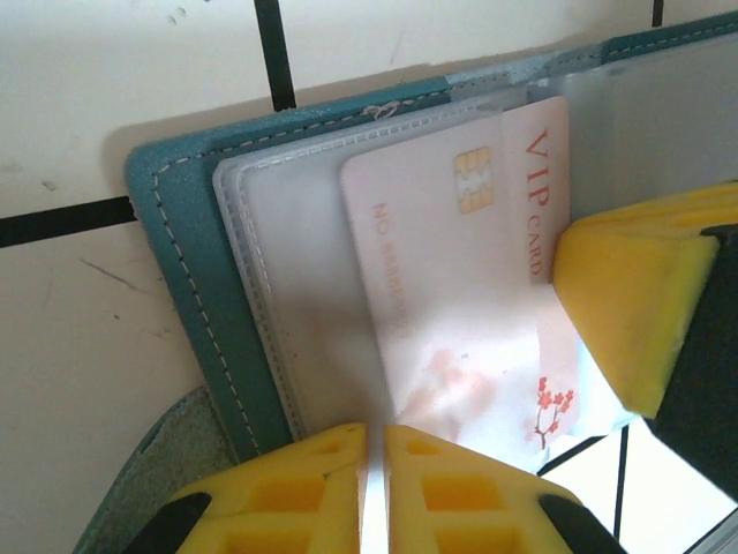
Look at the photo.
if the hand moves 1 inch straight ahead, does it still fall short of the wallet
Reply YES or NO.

YES

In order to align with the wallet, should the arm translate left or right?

right

